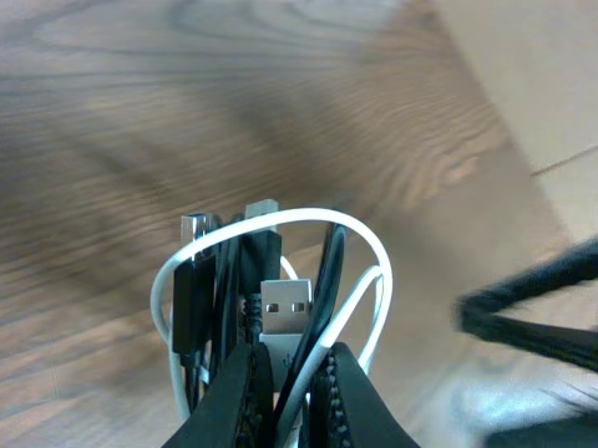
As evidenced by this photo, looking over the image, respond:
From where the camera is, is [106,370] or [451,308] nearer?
[106,370]

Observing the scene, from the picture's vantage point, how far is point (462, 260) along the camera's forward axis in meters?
0.495

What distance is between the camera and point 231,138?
0.359 meters

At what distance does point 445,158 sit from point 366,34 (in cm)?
20.6

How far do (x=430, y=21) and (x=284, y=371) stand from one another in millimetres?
772

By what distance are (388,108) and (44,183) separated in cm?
40.6

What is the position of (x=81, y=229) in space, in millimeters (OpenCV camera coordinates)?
(-142, 4, 261)

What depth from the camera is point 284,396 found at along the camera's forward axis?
73mm

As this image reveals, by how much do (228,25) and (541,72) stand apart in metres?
0.535

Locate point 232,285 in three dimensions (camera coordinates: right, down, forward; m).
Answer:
(-0.019, 0.018, 0.118)

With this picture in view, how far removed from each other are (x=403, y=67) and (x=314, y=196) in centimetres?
31.3

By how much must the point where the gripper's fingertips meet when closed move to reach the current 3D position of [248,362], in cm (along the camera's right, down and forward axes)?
(-0.7, -0.7, -1.8)

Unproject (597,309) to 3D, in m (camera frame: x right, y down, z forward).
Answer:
(0.493, 0.141, 0.668)

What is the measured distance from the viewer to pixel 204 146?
0.340 meters

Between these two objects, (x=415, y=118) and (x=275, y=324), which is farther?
(x=415, y=118)

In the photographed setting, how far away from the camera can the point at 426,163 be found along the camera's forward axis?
0.530m

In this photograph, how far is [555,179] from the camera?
0.701m

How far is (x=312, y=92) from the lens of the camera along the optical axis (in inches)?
17.62

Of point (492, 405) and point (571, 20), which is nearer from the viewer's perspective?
point (492, 405)

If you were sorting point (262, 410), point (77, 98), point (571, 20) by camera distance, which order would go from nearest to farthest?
point (262, 410) < point (77, 98) < point (571, 20)

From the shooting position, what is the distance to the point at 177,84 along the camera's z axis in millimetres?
347

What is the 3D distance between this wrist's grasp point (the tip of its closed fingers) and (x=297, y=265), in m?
0.254

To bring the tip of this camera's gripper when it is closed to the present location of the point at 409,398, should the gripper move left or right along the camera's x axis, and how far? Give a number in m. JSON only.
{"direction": "right", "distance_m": 0.102}

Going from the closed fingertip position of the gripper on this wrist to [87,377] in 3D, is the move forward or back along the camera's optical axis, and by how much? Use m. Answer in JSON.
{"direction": "forward", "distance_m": 0.138}

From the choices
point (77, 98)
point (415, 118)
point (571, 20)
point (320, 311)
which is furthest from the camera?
point (571, 20)

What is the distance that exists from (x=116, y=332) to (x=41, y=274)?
0.056 m

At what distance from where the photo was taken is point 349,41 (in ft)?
1.743
